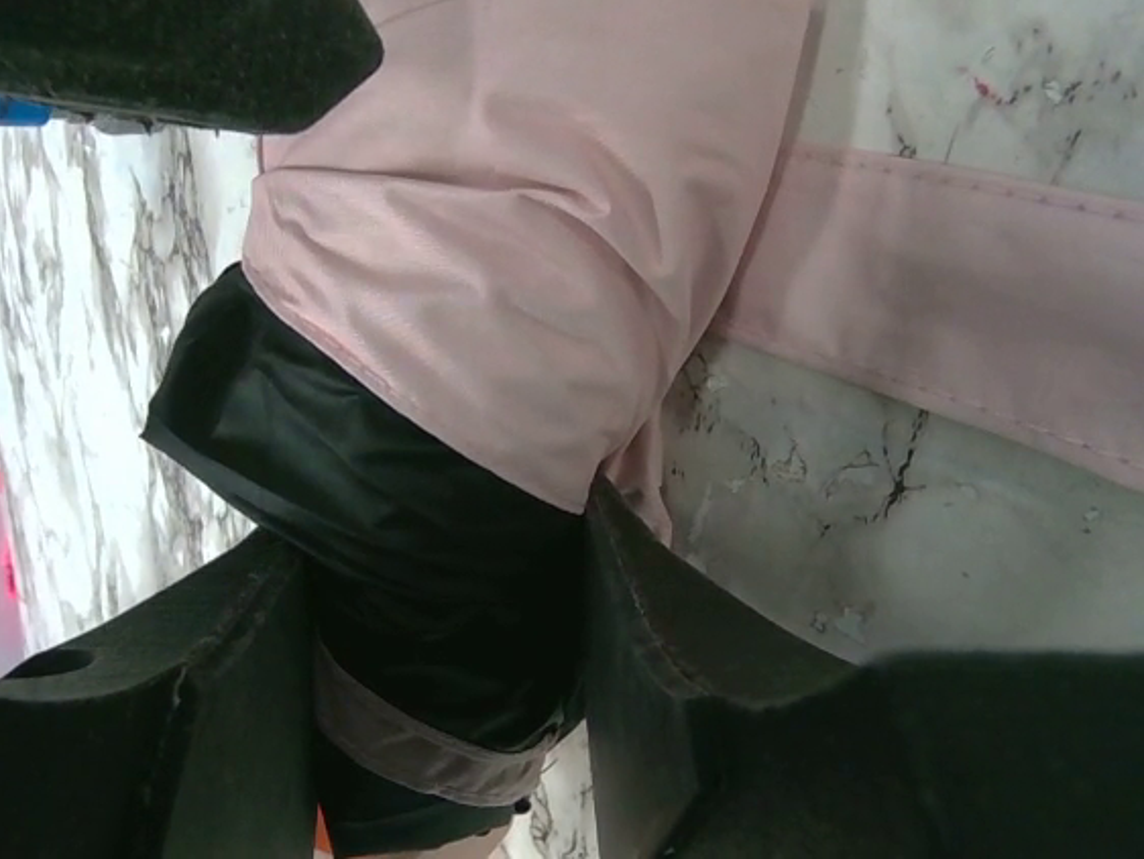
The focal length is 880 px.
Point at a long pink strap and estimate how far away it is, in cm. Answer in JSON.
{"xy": [1128, 330], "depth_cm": 9.6}
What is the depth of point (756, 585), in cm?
13.9
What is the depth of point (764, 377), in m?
0.13
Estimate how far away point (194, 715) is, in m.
0.06
